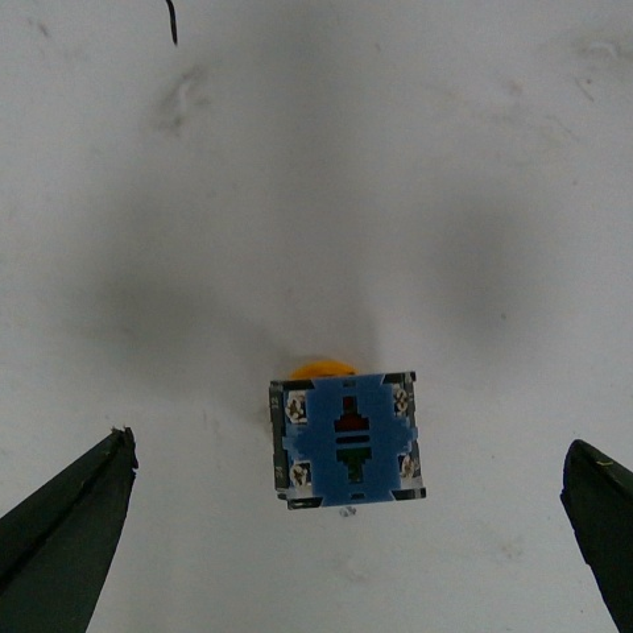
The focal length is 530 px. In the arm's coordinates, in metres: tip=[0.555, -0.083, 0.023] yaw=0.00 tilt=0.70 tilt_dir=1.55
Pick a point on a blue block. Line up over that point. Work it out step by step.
Blue block: at (347, 439)
Spot straight below the gripper: (329, 432)
Offset right in the image ≈ 0.004 m
Offset up in the image ≈ -0.001 m
Image right, in the arm's axes = (cos(yaw), sin(yaw)) = (cos(0.00), sin(0.00)) = (1.000, 0.000)
Image up, in the arm's axes = (-sin(yaw), cos(yaw)) = (0.000, 1.000)
Move = offset right * image right + offset up * image up = 0.004 * (1.000, 0.000) + (-0.001) * (0.000, 1.000) = (0.004, -0.001) m
Target = tip + move = (0.555, -0.083) + (0.004, -0.001) = (0.559, -0.084) m
Distance to move = sqrt(0.004^2 + (-0.001)^2) = 0.004 m
Lined up before the move (within 0.02 m)? 0.004 < 0.02, so yes
